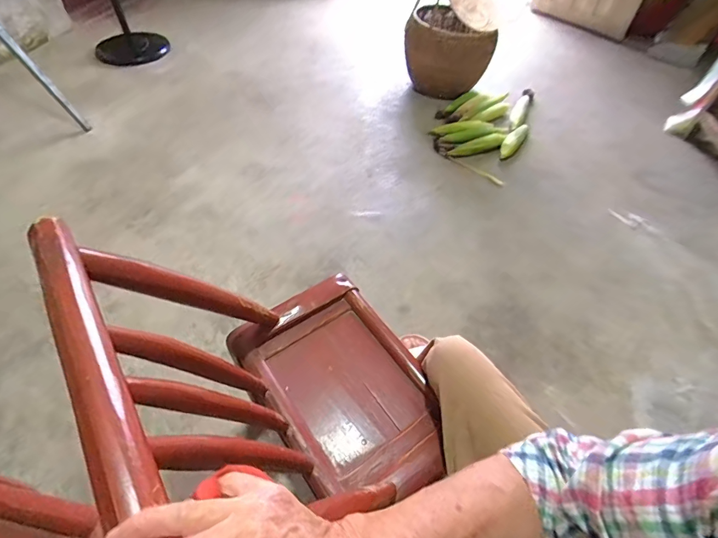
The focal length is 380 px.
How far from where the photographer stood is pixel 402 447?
1.888 feet

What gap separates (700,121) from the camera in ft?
4.546

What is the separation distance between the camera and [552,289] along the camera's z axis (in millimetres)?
1101

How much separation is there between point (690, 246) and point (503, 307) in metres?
0.709

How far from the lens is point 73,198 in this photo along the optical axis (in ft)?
4.290

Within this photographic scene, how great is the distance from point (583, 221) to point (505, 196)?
30.6 cm

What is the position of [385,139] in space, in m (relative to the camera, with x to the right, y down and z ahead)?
(0.112, -0.542, 1.604)

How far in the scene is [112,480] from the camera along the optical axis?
0.244 meters

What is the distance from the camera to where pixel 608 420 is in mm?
855

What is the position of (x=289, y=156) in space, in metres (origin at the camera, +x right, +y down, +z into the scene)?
(-0.271, -0.441, 1.495)

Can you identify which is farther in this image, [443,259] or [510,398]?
[443,259]

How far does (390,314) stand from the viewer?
1.079 meters

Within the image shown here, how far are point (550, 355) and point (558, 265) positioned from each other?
369 mm

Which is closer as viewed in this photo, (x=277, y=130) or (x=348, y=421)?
(x=348, y=421)

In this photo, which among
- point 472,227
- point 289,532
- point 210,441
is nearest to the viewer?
point 289,532

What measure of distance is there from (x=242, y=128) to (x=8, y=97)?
3.263 ft

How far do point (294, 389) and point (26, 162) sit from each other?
5.024ft

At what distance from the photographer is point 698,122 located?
140.3 cm

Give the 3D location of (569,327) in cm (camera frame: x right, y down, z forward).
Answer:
(56.0, 15.7, 101.8)

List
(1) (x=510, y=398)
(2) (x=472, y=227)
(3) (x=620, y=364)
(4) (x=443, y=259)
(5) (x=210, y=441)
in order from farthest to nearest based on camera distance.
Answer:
(2) (x=472, y=227) > (4) (x=443, y=259) > (3) (x=620, y=364) > (1) (x=510, y=398) > (5) (x=210, y=441)

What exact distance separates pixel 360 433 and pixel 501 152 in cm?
132.3

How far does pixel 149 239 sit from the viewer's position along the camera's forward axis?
4.052 feet

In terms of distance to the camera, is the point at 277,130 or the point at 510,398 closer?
the point at 510,398
